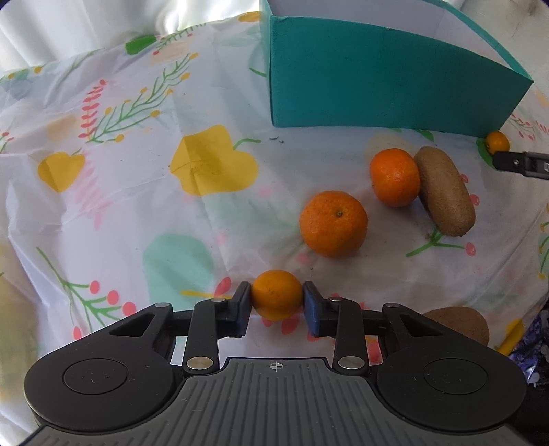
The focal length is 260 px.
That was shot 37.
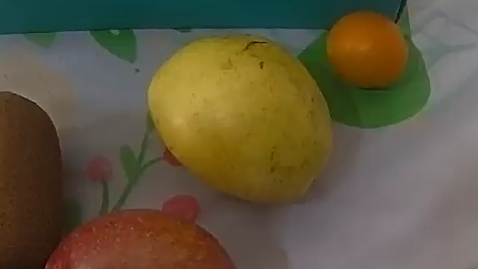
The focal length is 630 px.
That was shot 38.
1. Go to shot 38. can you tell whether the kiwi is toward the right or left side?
Left.
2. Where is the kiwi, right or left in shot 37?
Right.
